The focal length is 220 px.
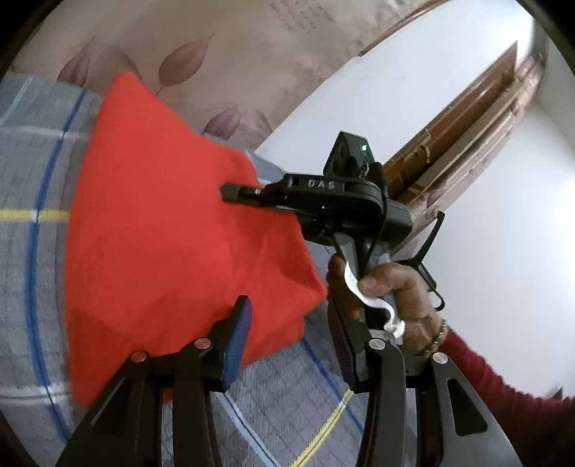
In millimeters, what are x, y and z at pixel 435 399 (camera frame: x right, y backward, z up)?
(45, -44, -48)

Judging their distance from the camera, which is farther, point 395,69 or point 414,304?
point 395,69

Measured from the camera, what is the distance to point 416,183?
0.96 m

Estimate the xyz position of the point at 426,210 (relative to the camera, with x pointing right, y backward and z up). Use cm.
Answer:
(70.5, -96.9, 16.1)

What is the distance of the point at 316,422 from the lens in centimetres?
13.4

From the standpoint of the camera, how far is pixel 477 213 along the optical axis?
3.433 feet

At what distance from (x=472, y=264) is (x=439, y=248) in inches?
10.49

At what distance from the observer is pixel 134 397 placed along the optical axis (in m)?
0.04

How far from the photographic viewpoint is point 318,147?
510 mm

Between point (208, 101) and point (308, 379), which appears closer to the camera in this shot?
point (308, 379)

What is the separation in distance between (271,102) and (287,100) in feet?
0.11

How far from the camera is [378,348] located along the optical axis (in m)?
0.07

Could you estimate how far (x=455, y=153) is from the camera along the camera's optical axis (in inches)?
31.89

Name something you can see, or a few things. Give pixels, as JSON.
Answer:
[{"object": "small red-orange garment", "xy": [162, 216]}, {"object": "beige leaf-patterned fabric", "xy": [216, 54]}, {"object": "grey checked blanket", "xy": [29, 162]}, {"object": "red sleeve", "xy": [503, 388]}]

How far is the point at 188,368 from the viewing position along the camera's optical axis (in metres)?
0.06

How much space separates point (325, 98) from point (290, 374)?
0.47m

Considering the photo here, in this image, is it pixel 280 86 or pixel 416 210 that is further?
pixel 416 210

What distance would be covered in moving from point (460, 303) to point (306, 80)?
1.48 metres
